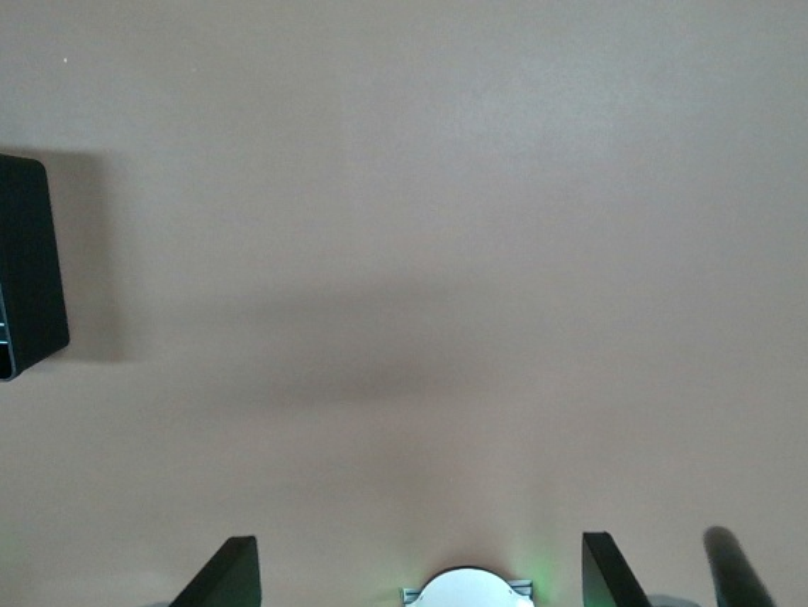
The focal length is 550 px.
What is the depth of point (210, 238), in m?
0.65
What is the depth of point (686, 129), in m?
0.61
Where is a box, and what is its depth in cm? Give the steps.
Location: (30, 268)
Edge pixels: (35, 159), (35, 363)
Apparent size = 363 − 159 = 204 px
True size ≈ 22.6 cm
Distance from the camera = focal length × true size ÷ apparent size = 550 × 22.6 ÷ 204 = 60.9 cm
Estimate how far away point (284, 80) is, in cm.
59.9
